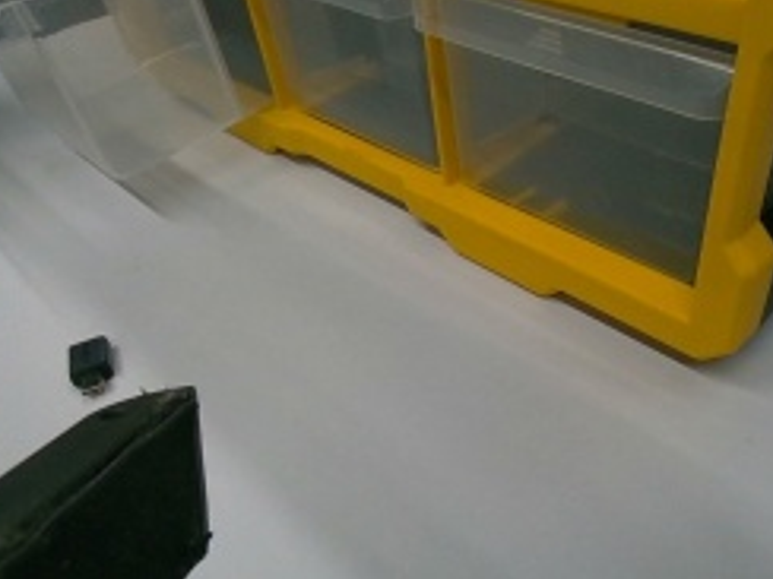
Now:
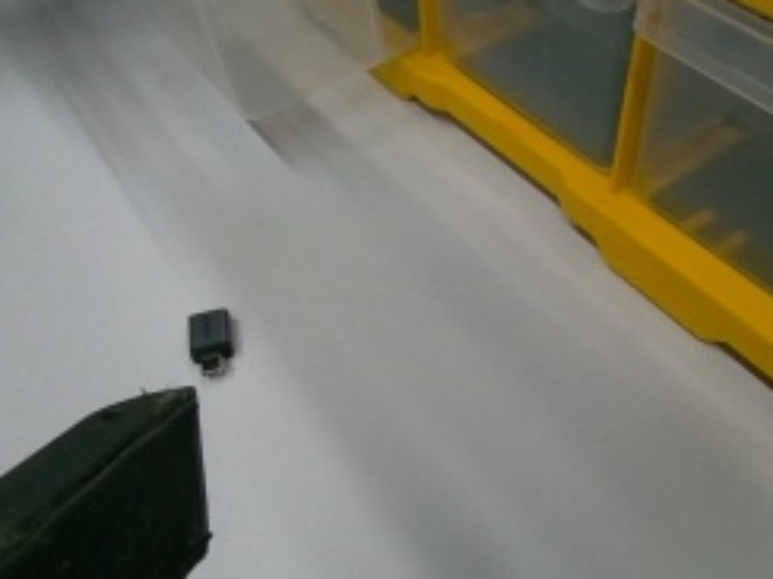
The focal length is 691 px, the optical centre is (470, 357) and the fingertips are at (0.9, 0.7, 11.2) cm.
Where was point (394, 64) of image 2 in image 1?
[252, 121]
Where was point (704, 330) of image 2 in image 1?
[542, 286]
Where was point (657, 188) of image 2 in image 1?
[485, 176]
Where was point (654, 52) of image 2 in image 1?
[440, 46]
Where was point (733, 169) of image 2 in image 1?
[550, 153]
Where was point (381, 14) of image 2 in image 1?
[234, 81]
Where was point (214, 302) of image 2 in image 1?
[94, 331]
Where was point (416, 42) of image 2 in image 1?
[270, 100]
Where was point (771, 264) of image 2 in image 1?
[589, 218]
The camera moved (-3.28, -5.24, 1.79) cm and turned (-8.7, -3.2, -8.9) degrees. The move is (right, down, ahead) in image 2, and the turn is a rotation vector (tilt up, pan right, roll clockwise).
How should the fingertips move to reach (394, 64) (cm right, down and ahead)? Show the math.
In image 1: (252, 121)
Lens distortion: small
Corrected for the turn = (252, 121) rotated by (8.7, 3.2, 8.9) degrees = (329, -29)
Parallax in y = -29 - 64 = -93 px
Pixels from centre = -29 - 357 = -386 px
Depth = (focal length * move down - pixels from centre * move ahead) / parallax = (691 * (-5.24) - (-386) * 1.79) / (-93) = (-3620.84 - (-690.94)) / (-93) = -2929.9 / (-93) = 31.5 cm
Right of the camera = (x - centre x) * depth / focal length = (394 - 470) * 31.5 / 691 = -3.5 cm
Down from the camera = (y - centre y) * depth / focal length = (64 - 357) * 31.5 / 691 = -13.4 cm
Offset = (right, down, depth) - fingertips = (-3.5, -13.4, 31.5) - (0.9, 0.7, 11.2) = (-4.4, -14.1, 20.3) cm
Between the fingers? no
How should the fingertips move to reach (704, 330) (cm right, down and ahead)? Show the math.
In image 1: (542, 286)
Lens distortion: small
Corrected for the turn = (542, 286) rotated by (8.7, 3.2, 8.9) degrees = (602, 192)
Parallax in y = 192 - 330 = -138 px
Pixels from centre = 192 - 357 = -165 px
Depth = (focal length * move down - pixels from centre * move ahead) / parallax = (691 * (-5.24) - (-165) * 1.79) / (-138) = (-3620.84 - (-295.35)) / (-138) = -3325.49 / (-138) = 24.1 cm
Right of the camera = (x - centre x) * depth / focal length = (704 - 470) * 24.1 / 691 = 8.2 cm
Down from the camera = (y - centre y) * depth / focal length = (330 - 357) * 24.1 / 691 = -0.9 cm
Offset = (right, down, depth) - fingertips = (8.2, -0.9, 24.1) - (0.9, 0.7, 11.2) = (7.3, -1.6, 12.9) cm
Between the fingers? no
